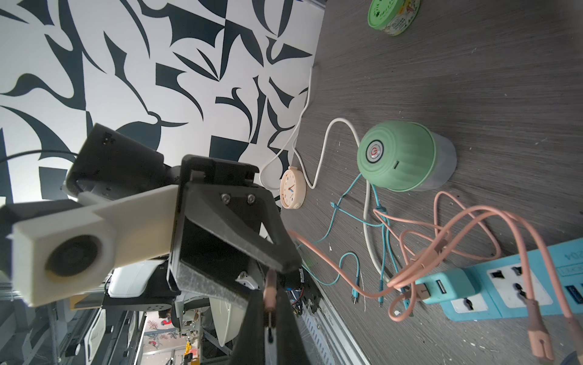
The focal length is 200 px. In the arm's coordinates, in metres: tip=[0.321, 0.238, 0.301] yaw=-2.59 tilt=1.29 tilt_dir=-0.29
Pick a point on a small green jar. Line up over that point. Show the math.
Small green jar: at (391, 14)
Spot straight below the gripper: (548, 282)
Gap right in the picture: about -0.047 m
Gap up in the picture: about 0.378 m
Picture right, in the arm's axes = (cos(yaw), sin(yaw)) = (cos(-2.59), sin(-2.59)) = (-0.852, -0.524)
Picture up, in the arm's axes = (-sin(yaw), cos(yaw)) = (0.524, -0.852)
Move = gap right * picture right + gap up * picture up = -0.047 * (-0.852, -0.524) + 0.378 * (0.524, -0.852) = (0.238, -0.297) m
Goal = tip + move = (0.321, 0.238) + (0.238, -0.297) = (0.559, -0.059) m
Length of the move = sqrt(0.238^2 + (-0.297)^2) = 0.381 m
Lined up to begin with (within 0.02 m)? 0.381 >= 0.02, so no
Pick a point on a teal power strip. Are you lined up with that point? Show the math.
Teal power strip: at (495, 276)
Spot straight below the gripper: (548, 282)
Gap right in the picture: about -0.027 m
Gap up in the picture: about 0.004 m
Picture right, in the arm's axes = (cos(yaw), sin(yaw)) = (cos(-2.59), sin(-2.59)) = (-0.852, -0.524)
Picture up, in the arm's axes = (-sin(yaw), cos(yaw)) = (0.524, -0.852)
Move = gap right * picture right + gap up * picture up = -0.027 * (-0.852, -0.524) + 0.004 * (0.524, -0.852) = (0.025, 0.011) m
Goal = tip + move = (0.321, 0.238) + (0.025, 0.011) = (0.346, 0.249) m
Length of the move = sqrt(0.025^2 + 0.011^2) = 0.027 m
Lined up (within 0.02 m)? 0.027 >= 0.02, so no
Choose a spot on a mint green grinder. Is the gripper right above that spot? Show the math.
Mint green grinder: at (405, 157)
Spot straight below the gripper: (548, 282)
Gap right in the picture: about -0.045 m
Gap up in the picture: about 0.124 m
Picture right, in the arm's axes = (cos(yaw), sin(yaw)) = (cos(-2.59), sin(-2.59)) = (-0.852, -0.524)
Picture up, in the arm's axes = (-sin(yaw), cos(yaw)) = (0.524, -0.852)
Move = gap right * picture right + gap up * picture up = -0.045 * (-0.852, -0.524) + 0.124 * (0.524, -0.852) = (0.103, -0.082) m
Goal = tip + move = (0.321, 0.238) + (0.103, -0.082) = (0.424, 0.156) m
Length of the move = sqrt(0.103^2 + (-0.082)^2) = 0.132 m
Lined up (within 0.02 m)? 0.132 >= 0.02, so no
